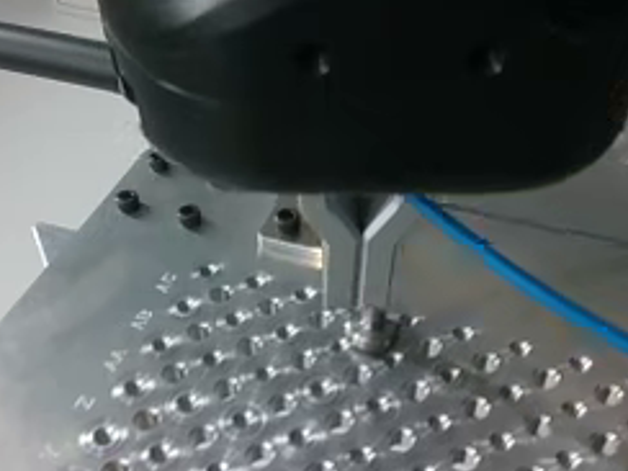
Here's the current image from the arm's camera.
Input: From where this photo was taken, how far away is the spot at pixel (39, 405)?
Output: 26.2cm
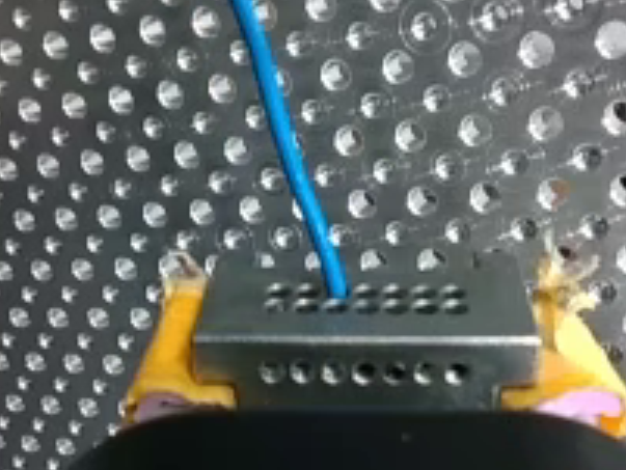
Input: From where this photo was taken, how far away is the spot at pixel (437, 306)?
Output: 12.0cm
